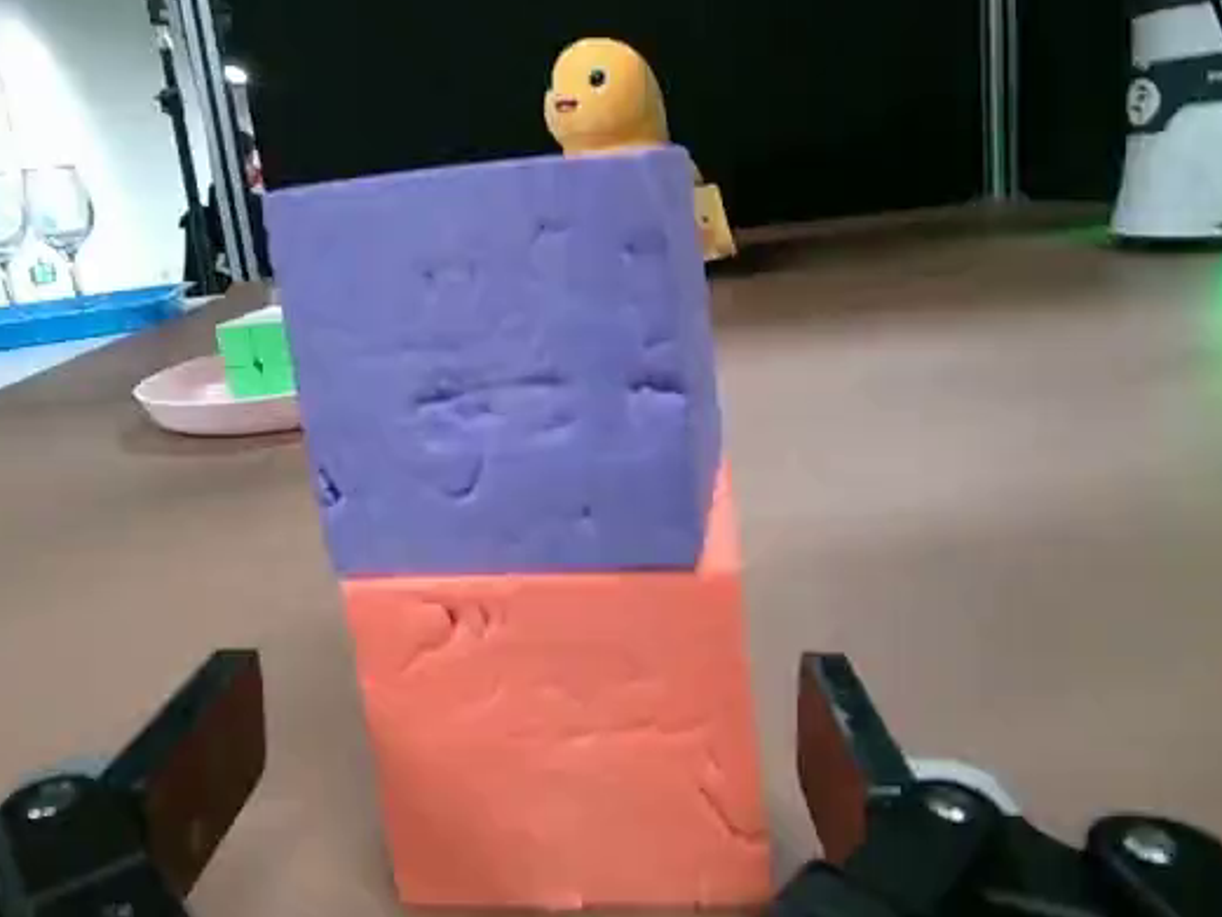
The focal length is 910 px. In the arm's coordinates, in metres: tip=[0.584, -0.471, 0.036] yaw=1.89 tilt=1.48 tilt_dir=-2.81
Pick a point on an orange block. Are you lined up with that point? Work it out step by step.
Orange block: at (547, 765)
Where the gripper would land if lowered vertically: (568, 855)
Offset right in the picture ≈ 0.002 m
Offset up in the picture ≈ -0.014 m (measured in the arm's xy plane; from this camera angle, the point appears above the landing spot)
Picture right, in the arm's axes = (cos(yaw), sin(yaw)) = (cos(1.89), sin(1.89)) = (-0.314, 0.949)
Picture up, in the arm's axes = (-sin(yaw), cos(yaw)) = (-0.949, -0.314)
Move = offset right * picture right + offset up * picture up = 0.002 * (-0.314, 0.949) + (-0.014) * (-0.949, -0.314) = (0.013, 0.006) m
Goal = tip + move = (0.584, -0.471) + (0.013, 0.006) = (0.597, -0.465) m
Length of the move = sqrt(0.013^2 + 0.006^2) = 0.014 m
Lined up (within 0.02 m)? 0.014 < 0.02, so yes
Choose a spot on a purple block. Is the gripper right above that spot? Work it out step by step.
Purple block: at (500, 369)
Where the gripper would land if lowered vertically: (568, 855)
Offset right in the picture ≈ 0.004 m
Offset up in the picture ≈ -0.014 m (measured in the arm's xy plane; from this camera angle, the point appears above the landing spot)
Picture right, in the arm's axes = (cos(yaw), sin(yaw)) = (cos(1.89), sin(1.89)) = (-0.314, 0.949)
Picture up, in the arm's axes = (-sin(yaw), cos(yaw)) = (-0.949, -0.314)
Move = offset right * picture right + offset up * picture up = 0.004 * (-0.314, 0.949) + (-0.014) * (-0.949, -0.314) = (0.012, 0.008) m
Goal = tip + move = (0.584, -0.471) + (0.012, 0.008) = (0.596, -0.463) m
Length of the move = sqrt(0.012^2 + 0.008^2) = 0.014 m
Lined up (within 0.02 m)? 0.014 < 0.02, so yes
